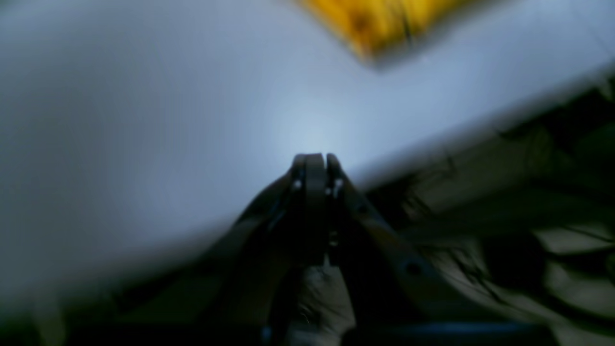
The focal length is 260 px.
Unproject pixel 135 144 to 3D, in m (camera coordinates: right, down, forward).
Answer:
(-0.142, -0.025, 0.208)

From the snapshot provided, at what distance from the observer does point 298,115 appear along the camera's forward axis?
211 millimetres

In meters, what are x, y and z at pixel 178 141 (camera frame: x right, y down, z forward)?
(-0.107, -0.028, 0.208)

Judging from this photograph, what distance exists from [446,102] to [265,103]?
5.76 inches

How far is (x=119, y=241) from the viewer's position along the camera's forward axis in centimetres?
19.1

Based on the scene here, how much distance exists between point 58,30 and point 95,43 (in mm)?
45

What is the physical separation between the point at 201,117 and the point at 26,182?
14.6 cm

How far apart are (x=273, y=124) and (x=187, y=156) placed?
0.072 metres

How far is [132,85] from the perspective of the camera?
0.219 meters

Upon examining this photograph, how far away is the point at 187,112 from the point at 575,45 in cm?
33.0

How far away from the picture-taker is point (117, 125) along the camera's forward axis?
211mm

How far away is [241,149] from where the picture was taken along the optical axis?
0.205 m

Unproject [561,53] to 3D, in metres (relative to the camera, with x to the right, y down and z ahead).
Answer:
(0.209, -0.103, 0.215)

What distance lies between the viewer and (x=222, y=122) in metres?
0.210

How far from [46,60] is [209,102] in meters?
0.155

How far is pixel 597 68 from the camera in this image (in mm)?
210

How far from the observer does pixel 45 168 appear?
0.204 metres

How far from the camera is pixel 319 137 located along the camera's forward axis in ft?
0.675
